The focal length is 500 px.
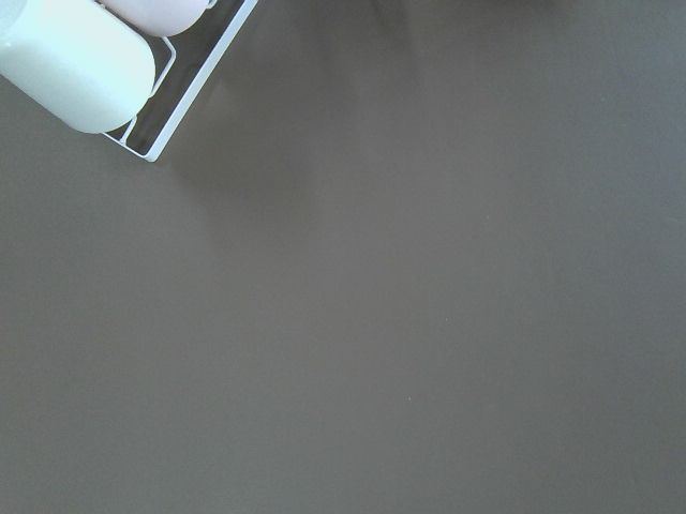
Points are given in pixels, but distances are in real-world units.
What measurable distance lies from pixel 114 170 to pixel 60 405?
0.188 metres

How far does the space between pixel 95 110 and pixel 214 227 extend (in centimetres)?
12.0

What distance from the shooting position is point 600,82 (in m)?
0.369

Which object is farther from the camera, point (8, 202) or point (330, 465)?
point (8, 202)

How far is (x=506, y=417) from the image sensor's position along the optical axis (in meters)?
0.356

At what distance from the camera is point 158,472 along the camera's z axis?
1.229ft

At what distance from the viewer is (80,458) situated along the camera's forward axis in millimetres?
381

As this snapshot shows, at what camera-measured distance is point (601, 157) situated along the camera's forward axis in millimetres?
365

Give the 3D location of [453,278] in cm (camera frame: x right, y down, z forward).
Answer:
(8.1, 1.4, 36.7)

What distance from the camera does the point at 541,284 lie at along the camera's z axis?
0.361 metres

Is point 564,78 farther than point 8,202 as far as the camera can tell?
No

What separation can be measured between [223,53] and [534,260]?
0.289 metres

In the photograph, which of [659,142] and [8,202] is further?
[8,202]

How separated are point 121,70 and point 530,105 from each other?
0.281 metres

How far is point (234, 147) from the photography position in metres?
0.390

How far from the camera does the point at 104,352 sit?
1.266 ft

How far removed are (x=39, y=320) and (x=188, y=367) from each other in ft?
0.418

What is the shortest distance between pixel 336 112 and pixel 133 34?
0.490 feet

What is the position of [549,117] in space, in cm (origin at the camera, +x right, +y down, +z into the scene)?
(15.3, -10.6, 37.0)

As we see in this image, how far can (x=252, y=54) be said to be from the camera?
394 millimetres

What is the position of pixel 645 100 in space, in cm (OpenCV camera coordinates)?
(22.2, -11.8, 36.5)
